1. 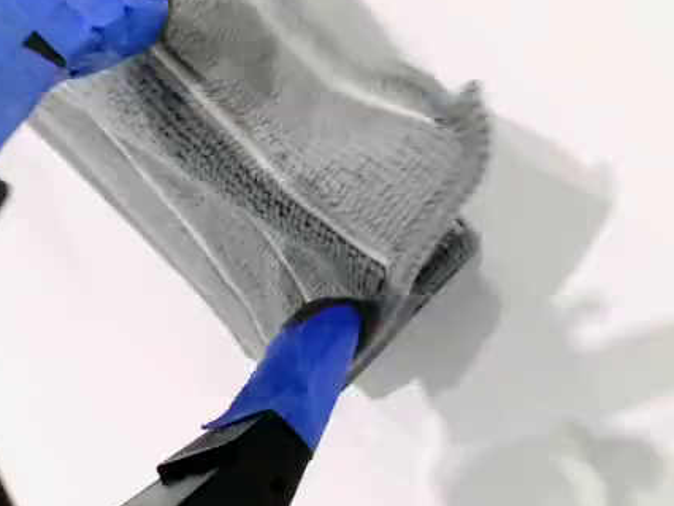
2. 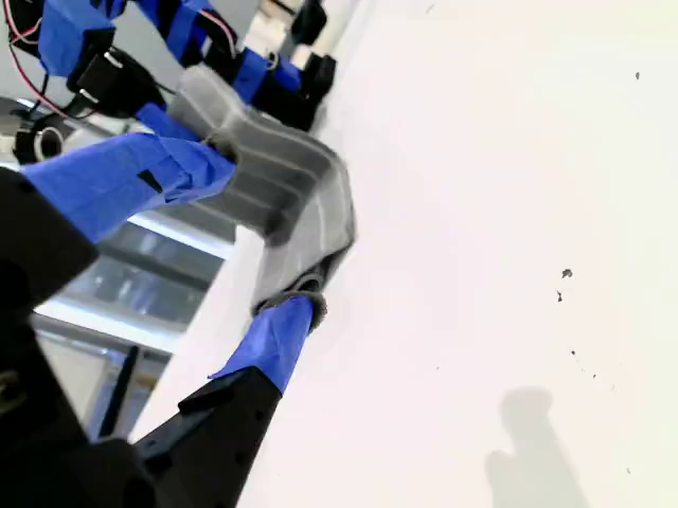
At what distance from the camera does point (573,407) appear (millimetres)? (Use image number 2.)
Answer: 133 millimeters
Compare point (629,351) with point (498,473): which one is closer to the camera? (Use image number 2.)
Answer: Point (629,351)
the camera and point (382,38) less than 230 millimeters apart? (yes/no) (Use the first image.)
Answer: Yes
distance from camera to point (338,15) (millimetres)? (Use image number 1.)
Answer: 167 millimeters
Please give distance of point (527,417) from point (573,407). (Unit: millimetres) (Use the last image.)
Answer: 16 millimeters
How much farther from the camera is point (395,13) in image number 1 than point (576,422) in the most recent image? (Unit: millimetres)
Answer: 34 millimeters
